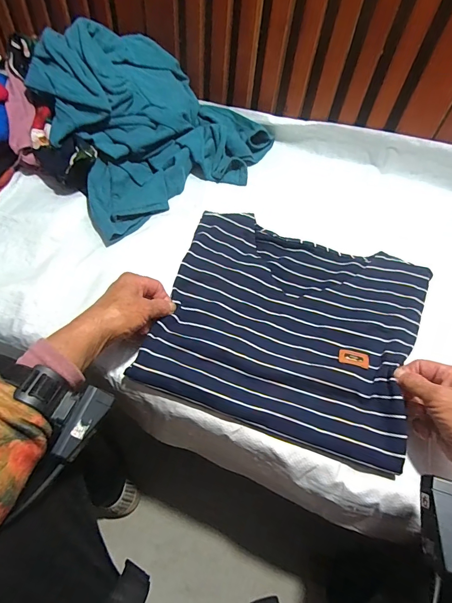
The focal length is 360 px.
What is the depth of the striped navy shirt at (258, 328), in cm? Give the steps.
Opposite edges: (127, 368), (405, 460)
Real size ≈ 37.0 cm
Size in pixels = √((405 - 127)² + (460 - 368)²) = 293 px
Distance = focal length · real size / size in pixels = 360 · 37.0 / 293 = 45.5 cm
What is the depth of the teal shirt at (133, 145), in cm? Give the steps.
Opposite edges: (46, 29), (133, 231)
Real size ≈ 34.1 cm
Size in pixels = √((133 - 46)² + (231 - 29)²) = 220 px
Distance = focal length · real size / size in pixels = 360 · 34.1 / 220 = 55.8 cm
